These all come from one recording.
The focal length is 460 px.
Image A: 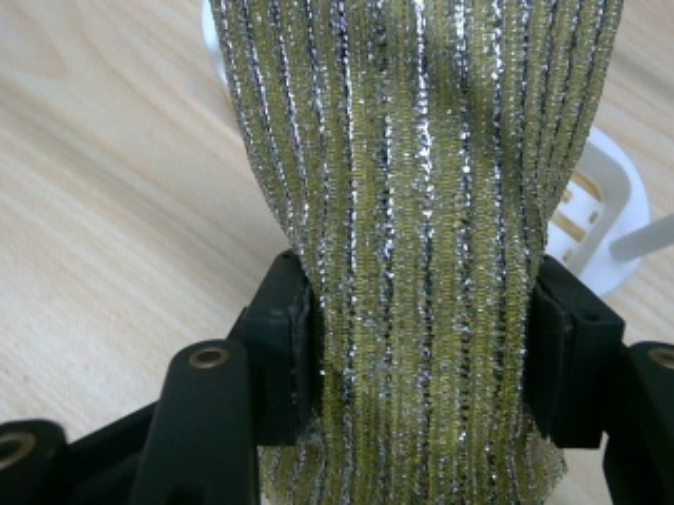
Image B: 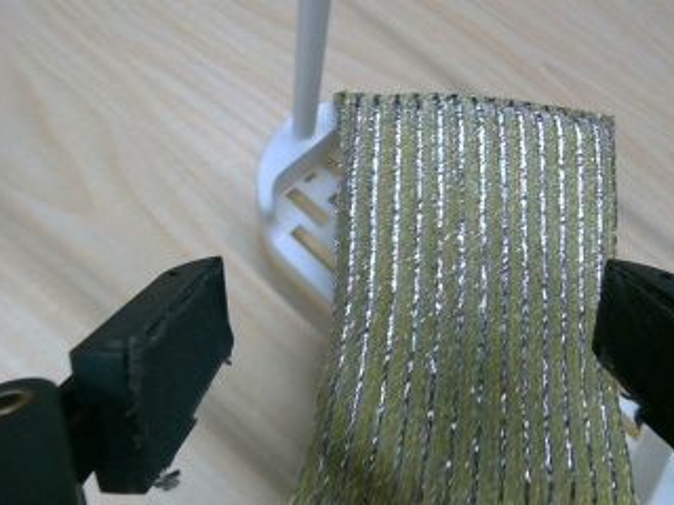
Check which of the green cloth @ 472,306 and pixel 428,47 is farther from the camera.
Pixel 428,47
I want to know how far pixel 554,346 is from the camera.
0.119 meters
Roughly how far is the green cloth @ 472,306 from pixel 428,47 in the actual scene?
0.142 meters
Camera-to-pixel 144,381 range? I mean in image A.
0.152 meters
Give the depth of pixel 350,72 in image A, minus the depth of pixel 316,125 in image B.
-0.080 meters
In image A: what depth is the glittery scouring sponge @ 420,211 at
0.072 meters
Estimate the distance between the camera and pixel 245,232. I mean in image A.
0.163 meters
